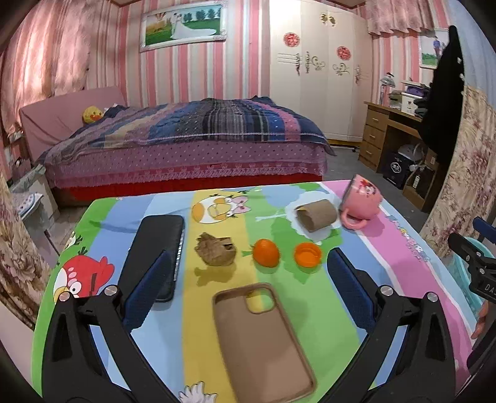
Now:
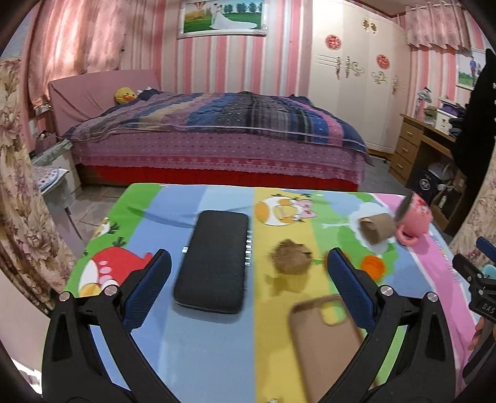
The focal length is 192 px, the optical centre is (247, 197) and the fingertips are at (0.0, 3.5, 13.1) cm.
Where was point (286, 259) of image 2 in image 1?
[207, 251]
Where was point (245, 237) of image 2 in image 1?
[179, 236]
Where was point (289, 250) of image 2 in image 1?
[209, 243]
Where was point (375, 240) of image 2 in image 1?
[313, 227]
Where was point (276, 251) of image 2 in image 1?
[198, 245]
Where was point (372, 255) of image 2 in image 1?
[308, 243]
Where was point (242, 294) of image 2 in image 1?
[173, 284]
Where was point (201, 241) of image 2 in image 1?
[140, 243]
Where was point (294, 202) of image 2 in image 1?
[230, 199]
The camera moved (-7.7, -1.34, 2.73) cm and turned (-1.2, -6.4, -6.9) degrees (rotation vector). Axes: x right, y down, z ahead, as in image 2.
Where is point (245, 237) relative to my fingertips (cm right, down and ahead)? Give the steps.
Same point in image 1: (179, 236)
Lens distortion: too large to triangulate
Depth by eye ≈ 25.6 cm
Right of the camera ≈ -0.3 cm
Down from the camera ≈ 5.5 cm
Offset = (right, down, depth) - fingertips = (-0.3, 5.5, 25.6) - (0.0, 3.5, 13.1) = (-0.3, 2.0, 12.5) cm
Would closing now pinch that exact spot? no
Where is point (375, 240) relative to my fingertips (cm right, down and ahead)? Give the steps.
Same point in image 1: (313, 227)
Lens distortion: too large to triangulate
Depth by eye ≈ 25.5 cm
Right of the camera ≈ 20.7 cm
Down from the camera ≈ 6.9 cm
Offset = (right, down, depth) - fingertips = (20.7, 6.9, 25.5) - (0.0, 3.5, 13.1) = (20.7, 3.4, 12.4) cm
Would closing now pinch that exact spot? no
